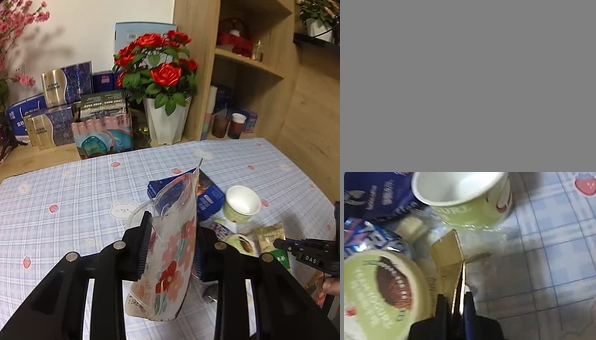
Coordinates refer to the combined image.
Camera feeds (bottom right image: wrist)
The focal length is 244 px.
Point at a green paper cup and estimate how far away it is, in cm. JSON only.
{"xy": [465, 186], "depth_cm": 24.4}
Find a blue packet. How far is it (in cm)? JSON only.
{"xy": [378, 186], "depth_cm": 30.1}
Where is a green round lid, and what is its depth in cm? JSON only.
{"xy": [378, 301], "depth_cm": 16.7}
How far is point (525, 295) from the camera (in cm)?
17.2
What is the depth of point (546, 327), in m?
0.153
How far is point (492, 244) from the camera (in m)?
0.205
